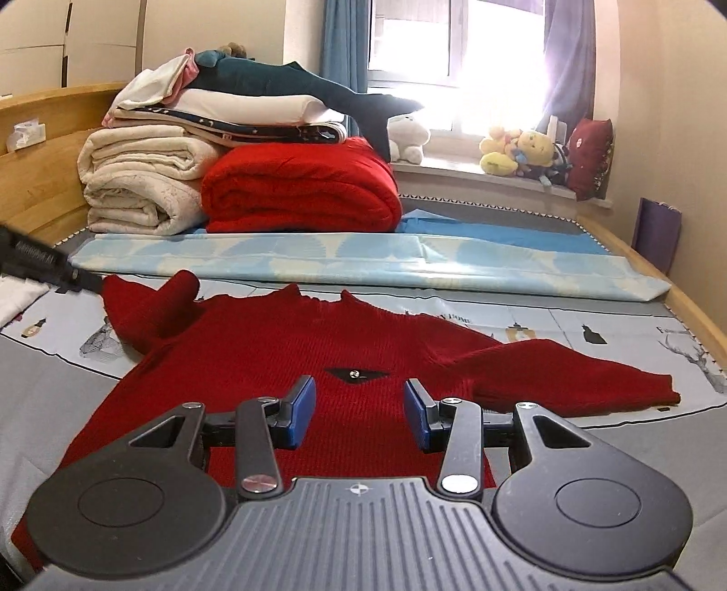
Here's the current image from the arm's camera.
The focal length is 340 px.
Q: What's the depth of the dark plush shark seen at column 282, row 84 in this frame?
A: 0.919 m
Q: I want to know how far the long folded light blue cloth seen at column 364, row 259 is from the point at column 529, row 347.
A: 0.448 m
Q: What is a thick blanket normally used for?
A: Keeping warm in bed
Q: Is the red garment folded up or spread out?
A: The red garment is spread out.
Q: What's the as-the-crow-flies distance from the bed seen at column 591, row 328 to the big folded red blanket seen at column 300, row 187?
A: 0.771 m
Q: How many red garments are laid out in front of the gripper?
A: There is one red garment laid out.
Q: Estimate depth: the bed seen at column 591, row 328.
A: 0.572 m
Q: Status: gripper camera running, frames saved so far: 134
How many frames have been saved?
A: So far, 134 frames have been saved.
